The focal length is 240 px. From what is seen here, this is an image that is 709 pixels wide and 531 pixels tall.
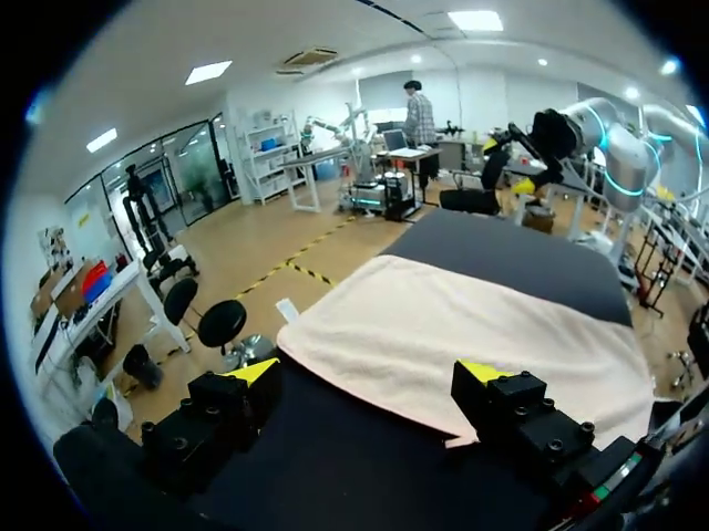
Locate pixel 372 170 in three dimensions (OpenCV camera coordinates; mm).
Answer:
(107, -1178, 2511)

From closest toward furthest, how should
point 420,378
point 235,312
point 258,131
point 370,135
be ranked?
point 420,378
point 235,312
point 370,135
point 258,131

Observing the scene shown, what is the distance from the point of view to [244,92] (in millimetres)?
2467

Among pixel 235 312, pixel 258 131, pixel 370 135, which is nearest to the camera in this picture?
pixel 235 312

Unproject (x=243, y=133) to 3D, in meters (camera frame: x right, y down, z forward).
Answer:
(-1.827, -2.137, 2.760)

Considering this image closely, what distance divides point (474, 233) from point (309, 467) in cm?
65.7

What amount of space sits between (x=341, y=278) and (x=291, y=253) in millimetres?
669

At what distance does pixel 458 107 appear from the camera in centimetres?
298.1

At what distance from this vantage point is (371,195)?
94.39 inches

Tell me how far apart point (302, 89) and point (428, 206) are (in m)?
3.110

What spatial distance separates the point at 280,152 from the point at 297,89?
1261 millimetres

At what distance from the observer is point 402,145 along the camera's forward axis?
2.069 meters

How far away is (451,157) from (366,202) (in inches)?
64.02

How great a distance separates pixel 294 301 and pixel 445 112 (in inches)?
151.28

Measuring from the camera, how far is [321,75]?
9.826 ft

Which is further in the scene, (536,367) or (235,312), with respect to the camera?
(235,312)

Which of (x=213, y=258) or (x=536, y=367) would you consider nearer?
(x=536, y=367)

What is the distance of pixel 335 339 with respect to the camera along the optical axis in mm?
375

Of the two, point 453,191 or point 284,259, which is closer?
point 453,191

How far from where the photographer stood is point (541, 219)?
165.4cm

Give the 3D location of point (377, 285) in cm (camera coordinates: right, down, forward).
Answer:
(2.8, 2.5, 47.6)

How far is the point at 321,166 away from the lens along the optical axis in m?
3.982

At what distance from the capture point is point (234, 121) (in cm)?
260.8
